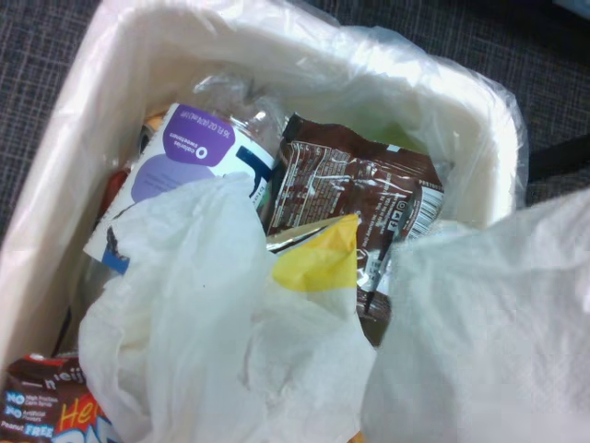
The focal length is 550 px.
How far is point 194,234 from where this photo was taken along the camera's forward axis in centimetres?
24.8

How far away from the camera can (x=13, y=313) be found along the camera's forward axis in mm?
222

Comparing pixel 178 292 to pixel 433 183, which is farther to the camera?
pixel 433 183

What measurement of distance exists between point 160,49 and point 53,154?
0.084 metres

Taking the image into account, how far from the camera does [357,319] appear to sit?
0.938ft

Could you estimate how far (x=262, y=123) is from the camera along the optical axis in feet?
1.005

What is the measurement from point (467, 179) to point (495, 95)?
1.84 inches

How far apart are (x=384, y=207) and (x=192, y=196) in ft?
0.373

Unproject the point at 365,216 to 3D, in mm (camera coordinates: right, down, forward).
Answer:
(36, -5, 312)

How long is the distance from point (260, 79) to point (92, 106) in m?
0.093

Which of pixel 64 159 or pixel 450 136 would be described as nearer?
pixel 64 159

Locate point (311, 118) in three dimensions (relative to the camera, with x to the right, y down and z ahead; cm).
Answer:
(0.5, -6.1, 31.7)

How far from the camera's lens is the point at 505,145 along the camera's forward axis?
0.960 feet

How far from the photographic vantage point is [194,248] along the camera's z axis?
9.64 inches

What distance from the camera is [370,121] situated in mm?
315

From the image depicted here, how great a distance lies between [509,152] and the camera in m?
0.293

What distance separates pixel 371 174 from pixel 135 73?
13.6 cm

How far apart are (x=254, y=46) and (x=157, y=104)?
0.070 m

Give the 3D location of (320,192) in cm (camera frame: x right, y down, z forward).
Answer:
(1.0, -1.8, 30.8)

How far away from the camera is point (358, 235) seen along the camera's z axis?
0.310 metres

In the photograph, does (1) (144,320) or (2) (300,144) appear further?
(2) (300,144)
